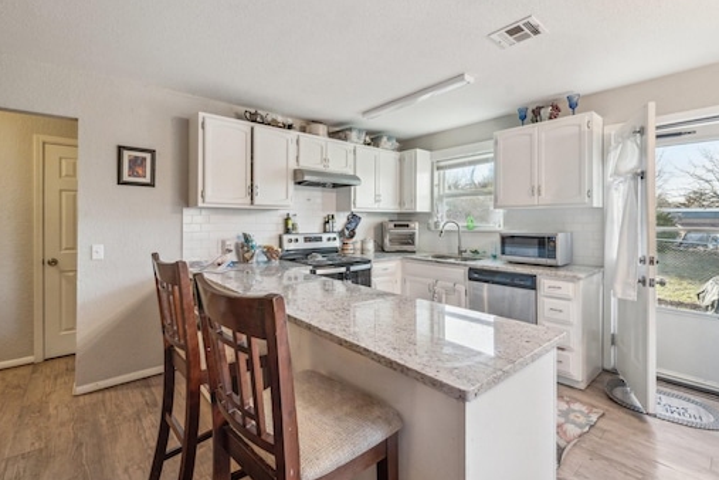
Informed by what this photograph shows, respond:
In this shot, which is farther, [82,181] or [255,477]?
[82,181]

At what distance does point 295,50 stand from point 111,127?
5.49ft

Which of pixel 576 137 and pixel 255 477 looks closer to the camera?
pixel 255 477

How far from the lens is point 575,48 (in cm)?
229

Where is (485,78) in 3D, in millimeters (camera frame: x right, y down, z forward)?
(1007, -1304, 2750)

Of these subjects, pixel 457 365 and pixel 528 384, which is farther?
pixel 528 384

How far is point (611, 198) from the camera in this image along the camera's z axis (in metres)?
3.01

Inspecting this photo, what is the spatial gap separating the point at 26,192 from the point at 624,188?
208 inches

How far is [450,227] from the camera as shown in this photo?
169 inches

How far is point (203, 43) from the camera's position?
2.13m

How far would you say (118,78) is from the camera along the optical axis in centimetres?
266

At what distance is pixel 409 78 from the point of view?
8.99 feet

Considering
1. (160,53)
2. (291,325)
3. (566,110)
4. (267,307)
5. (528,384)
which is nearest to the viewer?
(267,307)

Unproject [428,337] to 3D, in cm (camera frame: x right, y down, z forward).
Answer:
(23, 33, 122)

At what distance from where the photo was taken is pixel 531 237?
3211 mm

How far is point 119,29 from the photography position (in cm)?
196

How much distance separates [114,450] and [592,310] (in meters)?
3.53

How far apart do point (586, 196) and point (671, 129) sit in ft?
2.73

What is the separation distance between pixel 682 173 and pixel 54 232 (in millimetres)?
5553

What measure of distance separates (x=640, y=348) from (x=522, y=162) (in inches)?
66.9

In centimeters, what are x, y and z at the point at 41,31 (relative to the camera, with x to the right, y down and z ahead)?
(-194, -127, 196)

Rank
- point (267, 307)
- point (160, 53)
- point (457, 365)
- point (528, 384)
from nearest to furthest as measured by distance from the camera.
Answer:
point (267, 307)
point (457, 365)
point (528, 384)
point (160, 53)

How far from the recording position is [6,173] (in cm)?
297
